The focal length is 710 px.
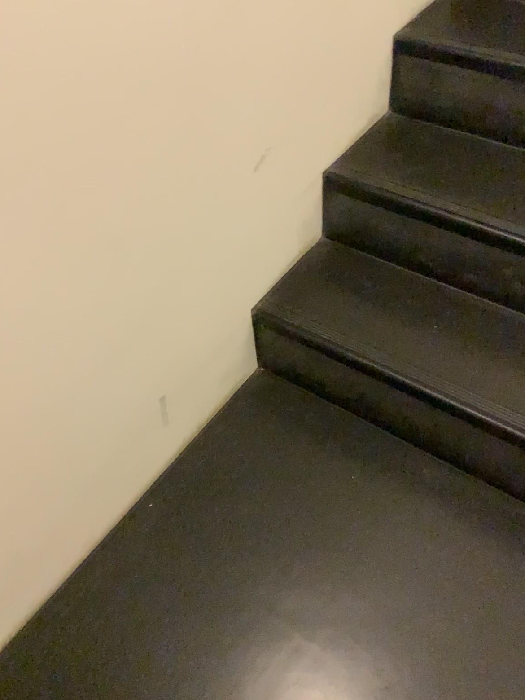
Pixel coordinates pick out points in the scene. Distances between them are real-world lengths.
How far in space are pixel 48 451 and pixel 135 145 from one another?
48 cm

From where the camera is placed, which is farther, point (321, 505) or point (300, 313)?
point (300, 313)

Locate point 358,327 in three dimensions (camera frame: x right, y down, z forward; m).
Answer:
(0.19, -0.04, 1.39)

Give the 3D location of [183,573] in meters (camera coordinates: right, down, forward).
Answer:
(-0.14, 0.39, 1.27)

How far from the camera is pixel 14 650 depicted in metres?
1.19

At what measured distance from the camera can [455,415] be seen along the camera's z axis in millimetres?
1275

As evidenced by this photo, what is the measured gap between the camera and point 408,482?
136 centimetres

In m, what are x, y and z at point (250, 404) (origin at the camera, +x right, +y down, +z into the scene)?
(-0.03, 0.11, 1.50)

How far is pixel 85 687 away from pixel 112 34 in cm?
98

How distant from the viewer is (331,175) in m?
1.46

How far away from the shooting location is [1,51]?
73cm

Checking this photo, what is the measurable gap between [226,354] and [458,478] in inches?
19.9

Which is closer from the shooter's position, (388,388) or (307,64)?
(307,64)

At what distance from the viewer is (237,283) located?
1360 mm

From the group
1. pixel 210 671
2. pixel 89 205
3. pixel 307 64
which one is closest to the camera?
pixel 89 205

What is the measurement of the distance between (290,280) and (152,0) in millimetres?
702

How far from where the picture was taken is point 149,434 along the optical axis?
1309 millimetres

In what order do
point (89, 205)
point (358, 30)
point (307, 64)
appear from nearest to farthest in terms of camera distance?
point (89, 205)
point (307, 64)
point (358, 30)

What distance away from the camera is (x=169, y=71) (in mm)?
954

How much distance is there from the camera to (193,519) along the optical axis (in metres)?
1.34

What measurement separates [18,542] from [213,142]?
2.29 ft

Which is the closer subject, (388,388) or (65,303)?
(65,303)

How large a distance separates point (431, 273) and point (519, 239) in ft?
0.68
